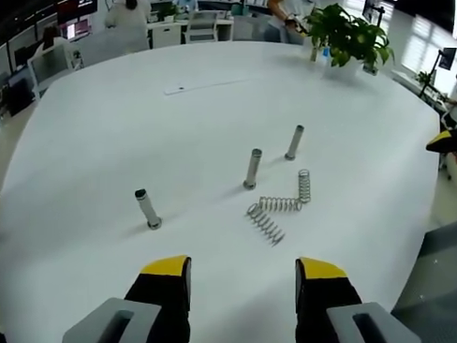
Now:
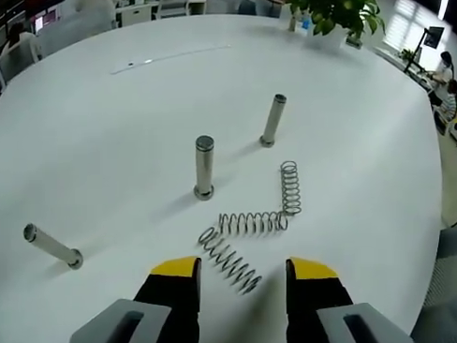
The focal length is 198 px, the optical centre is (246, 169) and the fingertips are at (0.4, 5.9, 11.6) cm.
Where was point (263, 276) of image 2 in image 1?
[286, 235]
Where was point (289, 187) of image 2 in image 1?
[303, 186]
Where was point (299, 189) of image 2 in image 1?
[309, 188]
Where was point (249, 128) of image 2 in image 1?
[277, 145]
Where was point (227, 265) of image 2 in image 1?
[264, 226]
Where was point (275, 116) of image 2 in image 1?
[296, 140]
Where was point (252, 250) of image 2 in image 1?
[280, 219]
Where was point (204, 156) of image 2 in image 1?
[256, 161]
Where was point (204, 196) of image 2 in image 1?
[250, 187]
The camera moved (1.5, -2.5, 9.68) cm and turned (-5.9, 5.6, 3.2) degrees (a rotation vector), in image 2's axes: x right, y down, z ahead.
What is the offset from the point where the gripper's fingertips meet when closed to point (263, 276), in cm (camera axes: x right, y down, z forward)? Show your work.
Same point in image 1: (286, 235)
Lens distortion: too large to triangulate
Estimated depth ≈ 12.6 cm
Right of the camera ≈ 1.2 cm
Down from the camera ≈ 7.7 cm
Offset = (right, down, depth) − fingertips = (1.2, 7.7, 12.6) − (0.4, 5.9, 11.6) = (0.8, 1.8, 1.0) cm
If I closed now, would that point be between the fingertips? no
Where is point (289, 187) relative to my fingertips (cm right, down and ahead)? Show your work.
Same point in image 1: (303, 186)
Lens distortion: small
With the camera's turn undone = (303, 186) rotated by (5.9, -5.6, -3.2) degrees = (283, 163)
Shift in y = 163 − 187 = -24 px
Pixels from centre = 163 − 169 = -6 px
Depth = (focal length × move down − pixels from centre × move ahead) ÷ shift = (198 × (-2.5) − (-6) × 9.68) ÷ (-24) = (-495 − (-58.08)) ÷ (-24) = -436.92 ÷ (-24) = 18.2 cm
Right of the camera ≈ 4.0 cm
Down from the camera ≈ 1.8 cm
Offset = (right, down, depth) − fingertips = (4.0, 1.8, 18.2) − (0.4, 5.9, 11.6) = (3.6, -4.1, 6.6) cm
If I closed now, would that point be between the fingertips? no
